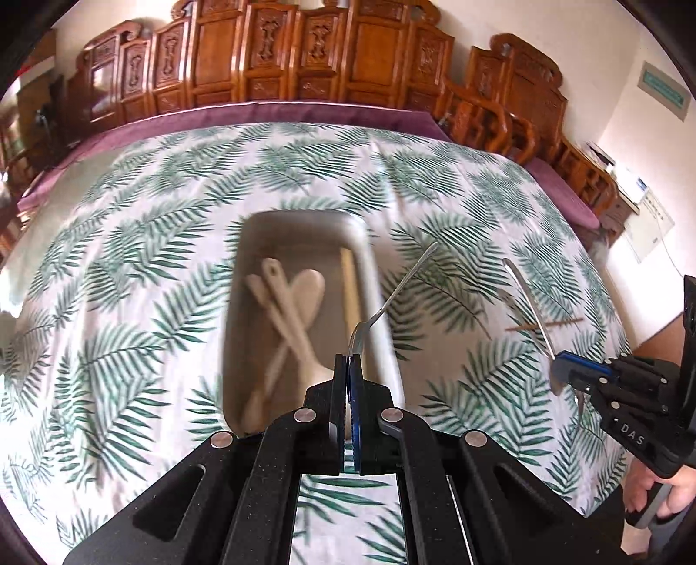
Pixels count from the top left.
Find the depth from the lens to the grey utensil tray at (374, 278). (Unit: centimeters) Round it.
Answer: about 23 cm
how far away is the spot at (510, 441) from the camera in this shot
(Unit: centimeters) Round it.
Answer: about 20 cm
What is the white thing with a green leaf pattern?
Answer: It is a tablecloth covering the table.
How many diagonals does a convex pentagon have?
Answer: Five diagonals
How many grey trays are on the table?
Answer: Just one
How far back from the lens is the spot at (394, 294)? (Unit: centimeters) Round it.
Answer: about 27 cm
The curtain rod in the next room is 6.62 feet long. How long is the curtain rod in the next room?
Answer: 6.62 feet
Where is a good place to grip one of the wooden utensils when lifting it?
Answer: Along its handle
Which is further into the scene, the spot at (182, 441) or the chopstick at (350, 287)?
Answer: the chopstick at (350, 287)
